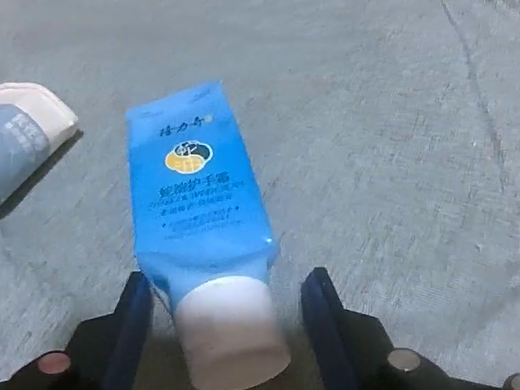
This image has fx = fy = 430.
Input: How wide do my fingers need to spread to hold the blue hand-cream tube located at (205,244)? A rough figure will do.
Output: ~4 cm
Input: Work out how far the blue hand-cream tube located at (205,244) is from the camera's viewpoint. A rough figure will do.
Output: ~13 cm
